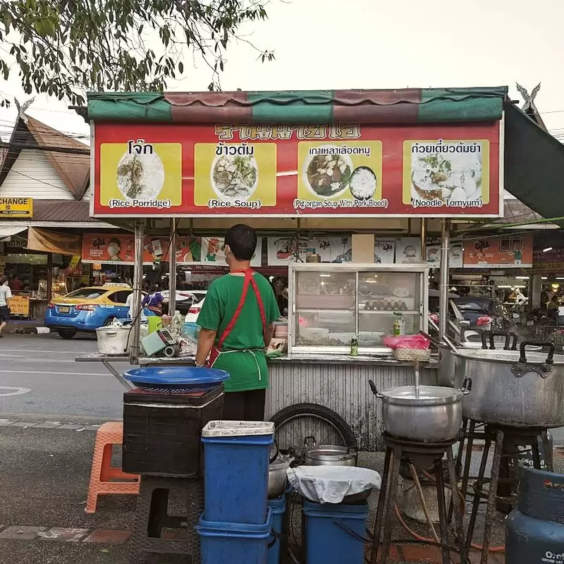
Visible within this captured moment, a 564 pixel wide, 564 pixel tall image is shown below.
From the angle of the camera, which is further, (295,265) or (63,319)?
(63,319)

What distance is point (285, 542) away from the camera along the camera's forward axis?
11.9 feet

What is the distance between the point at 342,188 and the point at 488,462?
333 centimetres

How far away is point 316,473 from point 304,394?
146cm

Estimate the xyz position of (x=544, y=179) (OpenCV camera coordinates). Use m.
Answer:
(2.43, -0.95, 5.07)

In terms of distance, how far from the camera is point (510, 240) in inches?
650

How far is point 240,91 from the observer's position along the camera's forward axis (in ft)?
15.7

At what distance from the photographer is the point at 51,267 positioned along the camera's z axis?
782 inches

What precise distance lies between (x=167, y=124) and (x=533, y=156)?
3306 millimetres

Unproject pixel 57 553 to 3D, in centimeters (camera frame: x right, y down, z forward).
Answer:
(-152, 184, 371)

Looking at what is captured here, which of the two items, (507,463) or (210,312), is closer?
(210,312)

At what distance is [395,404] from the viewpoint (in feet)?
10.7

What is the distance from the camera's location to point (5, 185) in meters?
20.4

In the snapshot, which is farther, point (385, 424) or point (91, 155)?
point (91, 155)

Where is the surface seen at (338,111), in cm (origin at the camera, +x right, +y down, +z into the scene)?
(48, -146, 470)

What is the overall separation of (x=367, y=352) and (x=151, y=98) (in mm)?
3047

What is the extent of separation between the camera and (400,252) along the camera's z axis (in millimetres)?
7484

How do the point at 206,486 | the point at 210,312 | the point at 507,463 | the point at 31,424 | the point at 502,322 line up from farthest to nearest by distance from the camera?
the point at 502,322 > the point at 31,424 > the point at 507,463 > the point at 210,312 > the point at 206,486

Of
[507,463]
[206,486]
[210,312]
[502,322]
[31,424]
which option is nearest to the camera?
[206,486]

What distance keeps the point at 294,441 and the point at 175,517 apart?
5.12 feet

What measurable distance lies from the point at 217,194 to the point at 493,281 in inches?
719

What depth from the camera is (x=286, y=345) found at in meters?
5.42

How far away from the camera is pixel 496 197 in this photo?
15.3ft
